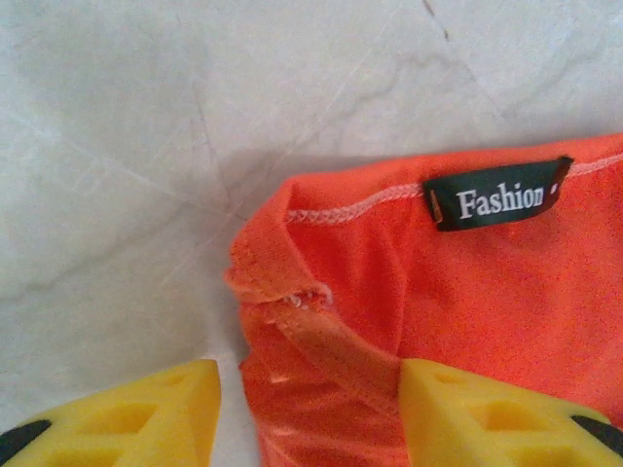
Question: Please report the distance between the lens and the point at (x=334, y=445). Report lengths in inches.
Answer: Approximately 3.8 inches.

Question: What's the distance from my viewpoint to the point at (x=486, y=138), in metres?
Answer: Approximately 0.112 metres.

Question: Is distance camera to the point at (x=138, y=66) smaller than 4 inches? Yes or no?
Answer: Yes.

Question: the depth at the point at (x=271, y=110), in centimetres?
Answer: Approximately 8.6 centimetres.

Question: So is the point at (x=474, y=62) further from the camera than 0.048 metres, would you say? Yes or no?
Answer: Yes.

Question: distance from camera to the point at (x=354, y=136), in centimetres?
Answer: Approximately 9.6 centimetres.

